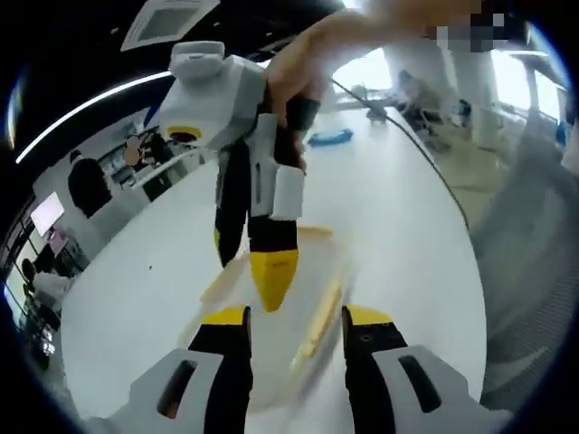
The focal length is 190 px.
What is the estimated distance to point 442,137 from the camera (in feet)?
7.527

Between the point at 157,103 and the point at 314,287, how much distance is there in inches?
219.12

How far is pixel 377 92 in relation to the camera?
2.586 m

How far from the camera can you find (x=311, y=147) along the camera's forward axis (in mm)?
708

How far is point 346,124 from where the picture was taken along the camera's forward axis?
3.238ft

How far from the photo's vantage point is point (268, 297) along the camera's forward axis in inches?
4.83

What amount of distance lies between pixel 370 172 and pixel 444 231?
0.245 metres

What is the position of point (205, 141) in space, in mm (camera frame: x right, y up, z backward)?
(-64, 55, -120)

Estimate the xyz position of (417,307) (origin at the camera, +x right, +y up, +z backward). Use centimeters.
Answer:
(13.0, -9.6, -15.7)

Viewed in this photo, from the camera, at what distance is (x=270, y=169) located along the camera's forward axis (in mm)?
112

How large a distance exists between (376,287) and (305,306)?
0.085 m

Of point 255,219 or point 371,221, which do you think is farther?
point 371,221

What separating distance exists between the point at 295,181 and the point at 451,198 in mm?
331

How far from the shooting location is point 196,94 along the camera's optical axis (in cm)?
8.5

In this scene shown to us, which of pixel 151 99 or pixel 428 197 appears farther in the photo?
pixel 151 99

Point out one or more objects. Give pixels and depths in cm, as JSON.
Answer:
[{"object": "white table", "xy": [407, 226], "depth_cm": 25.5}]

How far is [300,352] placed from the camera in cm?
15.8

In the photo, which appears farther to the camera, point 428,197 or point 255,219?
point 428,197
